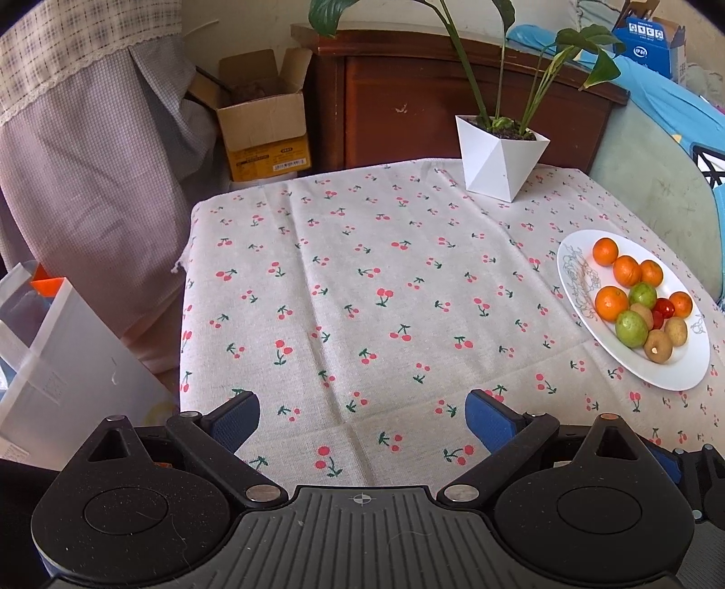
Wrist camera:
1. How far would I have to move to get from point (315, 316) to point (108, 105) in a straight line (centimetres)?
About 35.2 centimetres.
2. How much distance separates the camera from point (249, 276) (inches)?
Approximately 10.2 inches.
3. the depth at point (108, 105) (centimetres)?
It's roughly 24.6 centimetres from the lens.
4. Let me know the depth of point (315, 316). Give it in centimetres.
23.8 centimetres from the camera.
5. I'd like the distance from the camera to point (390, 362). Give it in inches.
Point (390, 362) sits about 8.5 inches away.
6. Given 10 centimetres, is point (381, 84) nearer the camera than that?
no
